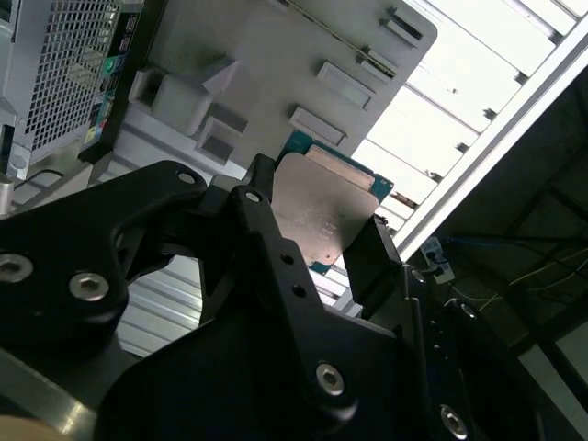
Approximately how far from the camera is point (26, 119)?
225 millimetres

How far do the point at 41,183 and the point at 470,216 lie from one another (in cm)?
132.0

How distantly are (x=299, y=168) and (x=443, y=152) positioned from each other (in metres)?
0.293

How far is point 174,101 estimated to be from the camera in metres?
0.217

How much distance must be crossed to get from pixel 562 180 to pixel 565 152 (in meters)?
0.103

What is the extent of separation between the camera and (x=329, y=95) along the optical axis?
345mm

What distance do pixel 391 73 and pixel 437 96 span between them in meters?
0.067

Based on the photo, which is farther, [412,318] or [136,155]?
[136,155]

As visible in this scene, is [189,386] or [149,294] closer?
[189,386]

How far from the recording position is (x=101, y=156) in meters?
0.353

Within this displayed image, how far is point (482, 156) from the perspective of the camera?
0.378 meters

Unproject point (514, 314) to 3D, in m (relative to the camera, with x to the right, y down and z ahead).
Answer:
(0.957, 0.414, 1.550)

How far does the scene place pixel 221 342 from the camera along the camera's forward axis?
68 mm

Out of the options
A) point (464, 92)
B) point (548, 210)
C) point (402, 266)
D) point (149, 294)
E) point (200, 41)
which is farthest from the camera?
point (548, 210)

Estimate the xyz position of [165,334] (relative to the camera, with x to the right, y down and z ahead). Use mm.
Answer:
(-184, 169, 525)

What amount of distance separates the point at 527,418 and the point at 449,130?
0.334 metres

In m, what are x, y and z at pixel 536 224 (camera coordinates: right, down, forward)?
(0.874, 0.022, 1.293)

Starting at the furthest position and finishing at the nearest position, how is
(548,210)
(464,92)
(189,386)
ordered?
1. (548,210)
2. (464,92)
3. (189,386)

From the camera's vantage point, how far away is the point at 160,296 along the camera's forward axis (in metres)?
0.491

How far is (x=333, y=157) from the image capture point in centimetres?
13.6

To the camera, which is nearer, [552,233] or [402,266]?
[402,266]

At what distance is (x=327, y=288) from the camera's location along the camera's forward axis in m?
0.474

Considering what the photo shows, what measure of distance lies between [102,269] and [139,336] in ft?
1.727
